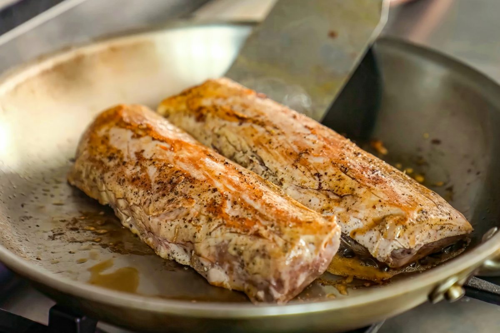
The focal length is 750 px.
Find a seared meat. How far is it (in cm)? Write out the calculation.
Location: (320, 170)
Edge pixels: (180, 93), (455, 240)
Size in the image = sqrt((455 - 180)**2 + (240 - 93)**2) = 312 px
Physical size ~ 16.0 cm
Distance = focal length * physical size / size in the image = 750 * 16.0 / 312 = 38.5 cm
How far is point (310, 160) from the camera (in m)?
0.386
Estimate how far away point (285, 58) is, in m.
0.492
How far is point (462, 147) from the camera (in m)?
0.431
